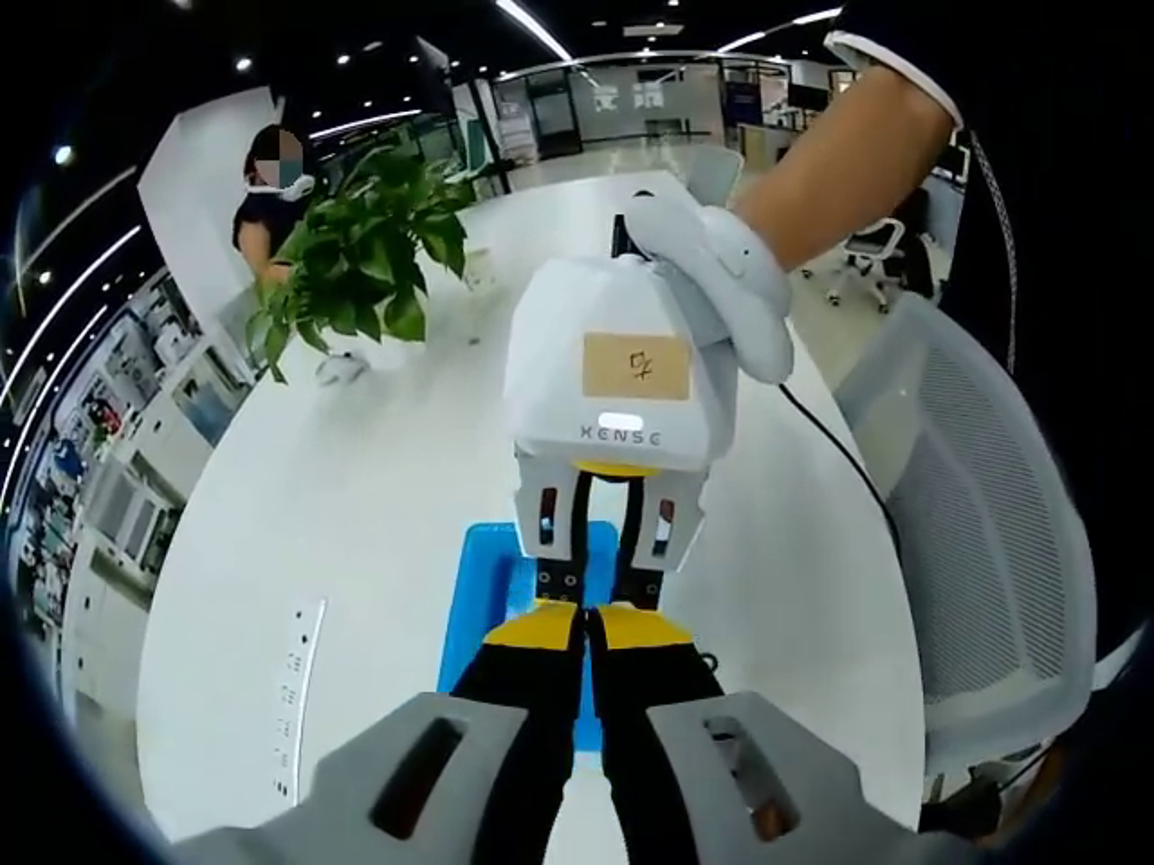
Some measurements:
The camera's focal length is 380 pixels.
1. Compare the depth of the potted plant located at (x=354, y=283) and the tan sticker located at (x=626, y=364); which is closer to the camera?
Closer: the tan sticker
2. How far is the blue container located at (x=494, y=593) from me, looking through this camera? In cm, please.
I'd estimate 29.9 cm.
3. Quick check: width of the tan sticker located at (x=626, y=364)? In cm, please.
1.5 cm or so.
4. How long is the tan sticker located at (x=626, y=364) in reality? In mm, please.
I'd say 26 mm.
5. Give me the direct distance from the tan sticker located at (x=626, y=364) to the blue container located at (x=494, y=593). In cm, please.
Somewhere around 27.2 cm.
